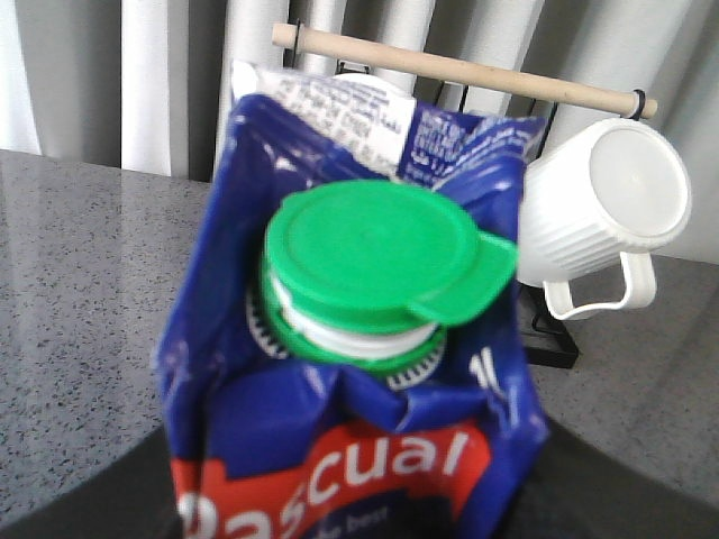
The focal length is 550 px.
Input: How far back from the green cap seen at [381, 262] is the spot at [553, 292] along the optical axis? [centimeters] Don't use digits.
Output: Twenty-eight centimetres.
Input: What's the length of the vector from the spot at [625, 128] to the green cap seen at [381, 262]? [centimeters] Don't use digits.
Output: Twenty-eight centimetres.
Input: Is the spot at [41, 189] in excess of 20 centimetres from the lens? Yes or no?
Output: Yes.
